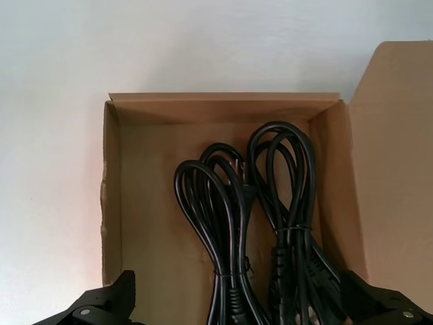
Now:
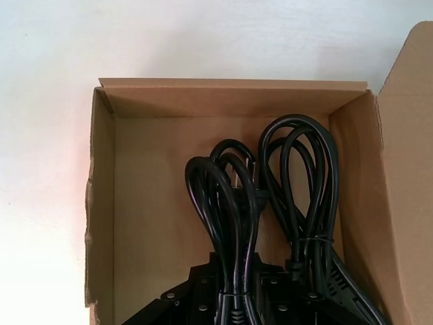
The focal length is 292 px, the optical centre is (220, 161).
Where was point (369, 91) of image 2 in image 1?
[341, 100]
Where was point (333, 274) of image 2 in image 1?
[312, 257]
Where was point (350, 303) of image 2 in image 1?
[326, 282]
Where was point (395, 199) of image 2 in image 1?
[363, 193]
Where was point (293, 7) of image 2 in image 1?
[279, 24]
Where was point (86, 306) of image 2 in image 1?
[103, 281]
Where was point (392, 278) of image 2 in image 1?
[360, 259]
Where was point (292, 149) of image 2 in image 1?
[276, 151]
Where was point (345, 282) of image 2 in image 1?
[322, 264]
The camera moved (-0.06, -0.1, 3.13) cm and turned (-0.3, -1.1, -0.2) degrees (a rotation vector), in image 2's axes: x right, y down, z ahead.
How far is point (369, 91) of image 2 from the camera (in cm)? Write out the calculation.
In image 1: (341, 100)
Lens distortion: small
With the camera's turn undone = (341, 100) rotated by (0.3, 1.1, 0.2) degrees = (348, 98)
Disparity in x = 348 − 369 = -21 px
Pixels from centre = 348 − 220 = 128 px
Depth = (focal length × move right − pixels from centre × move ahead) ÷ disparity = (292 × (-0.06) − 128 × 3.13) ÷ (-21) = (-17.52 − 400.64) ÷ (-21) = -418.16 ÷ (-21) = 19.9 cm
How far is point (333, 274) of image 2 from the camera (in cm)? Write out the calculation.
In image 1: (312, 257)
Lens distortion: small
With the camera's turn undone = (312, 257) rotated by (0.3, 1.1, 0.2) degrees = (318, 256)
Disparity in y = 256 − 274 = -18 px
Pixels from centre = 256 − 161 = 95 px
Depth = (focal length × move down − pixels from centre × move ahead) ÷ disparity = (292 × (-0.1) − 95 × 3.13) ÷ (-18) = (-29.2 − 297.35) ÷ (-18) = -326.55 ÷ (-18) = 18.1 cm
